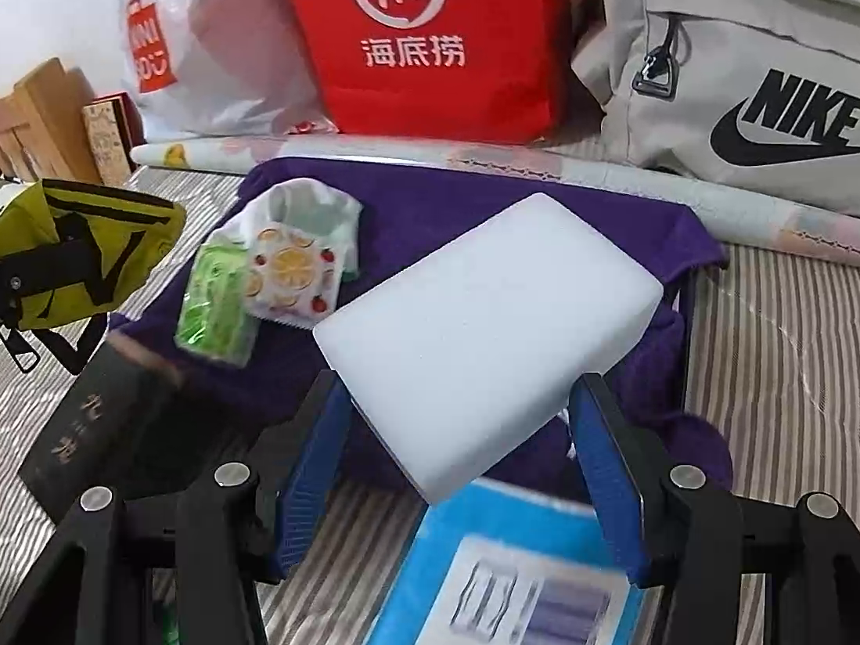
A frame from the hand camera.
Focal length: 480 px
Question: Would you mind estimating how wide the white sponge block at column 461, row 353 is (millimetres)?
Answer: 50 mm.

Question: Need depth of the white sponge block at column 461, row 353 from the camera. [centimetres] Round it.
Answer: 11 cm.

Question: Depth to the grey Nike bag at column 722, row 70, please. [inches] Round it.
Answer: 11 in.

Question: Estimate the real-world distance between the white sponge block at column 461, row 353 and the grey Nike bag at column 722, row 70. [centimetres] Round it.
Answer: 29 cm.

